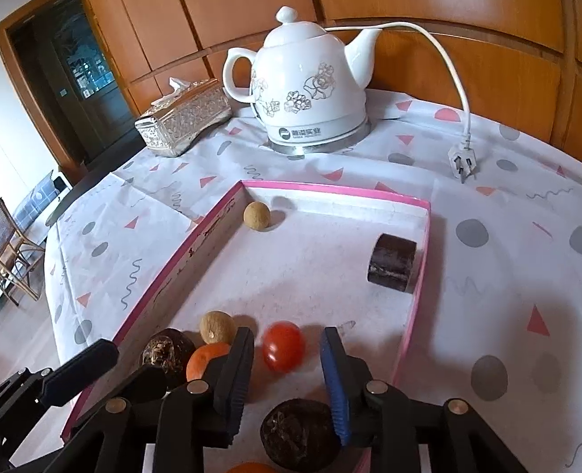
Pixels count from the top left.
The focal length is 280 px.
Operator: From the camera's point of view, is the small tan ball seen at 256,215 or the spot at 85,171 farther away? Write "unknown" for anything that's not in the picture.
Robot: the spot at 85,171
Operator: Is the white kettle more than 0.16 m from where the picture was taken? Write "unknown" for anything that's not in the picture.
Robot: yes
Operator: The silver tissue box is less than 0.9 m from camera, true? Write "unknown" for anything that's not in the picture.
Robot: yes
Operator: The spot at 410,233 — depth? Answer in m.
Robot: around 0.203 m
